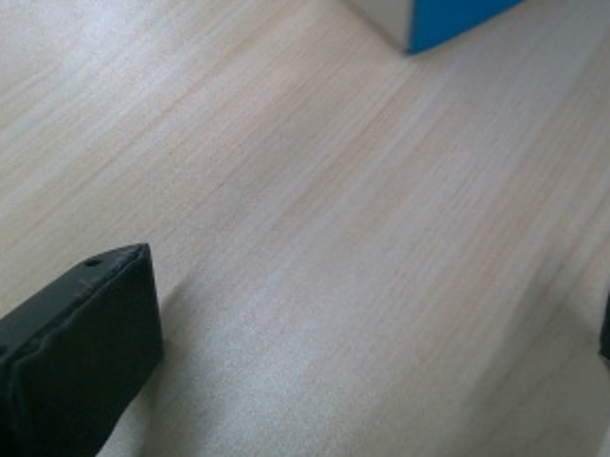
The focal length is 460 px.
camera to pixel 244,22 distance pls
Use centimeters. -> 15.0
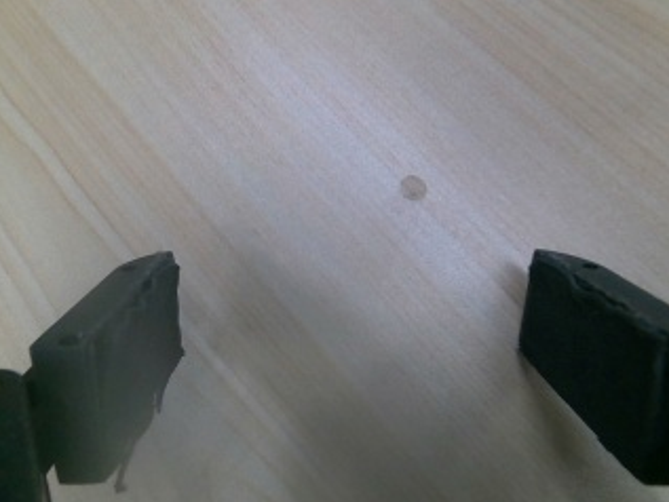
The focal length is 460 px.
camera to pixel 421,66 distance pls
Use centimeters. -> 12.0
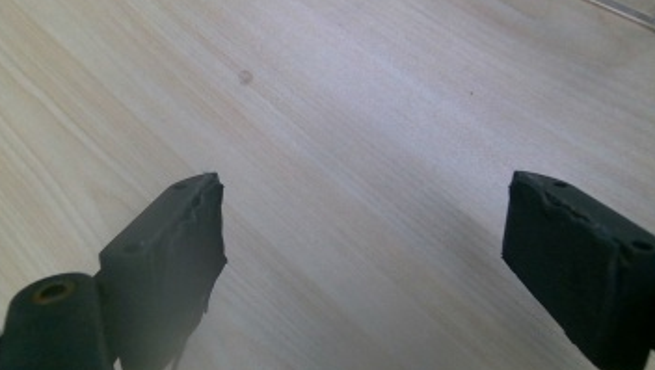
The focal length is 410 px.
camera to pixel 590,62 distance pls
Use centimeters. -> 13.4
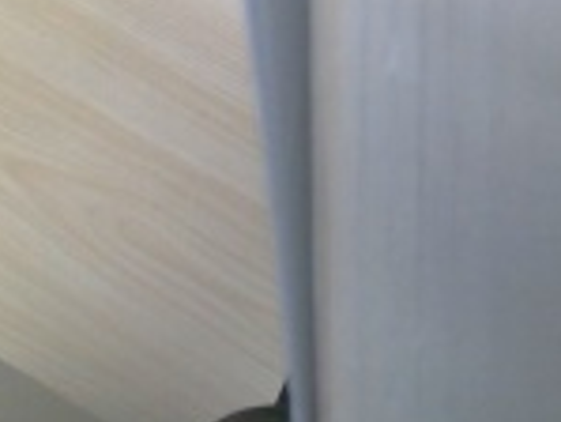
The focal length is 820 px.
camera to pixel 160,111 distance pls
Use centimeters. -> 34.0
